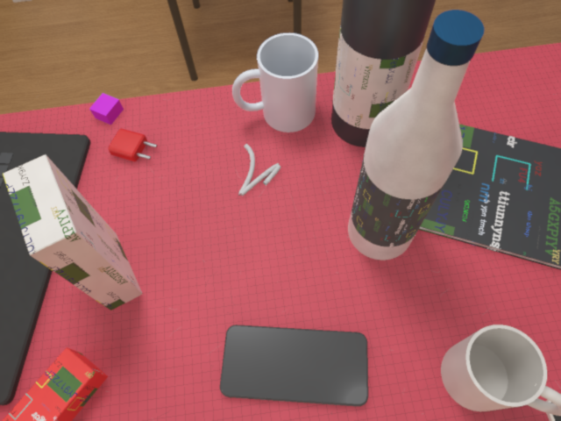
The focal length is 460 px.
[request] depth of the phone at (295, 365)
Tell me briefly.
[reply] Looks like 47.4 cm.
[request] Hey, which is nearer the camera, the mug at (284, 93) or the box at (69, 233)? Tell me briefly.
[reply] Should be the box.
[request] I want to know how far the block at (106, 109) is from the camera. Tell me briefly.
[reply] Roughly 61.8 cm.
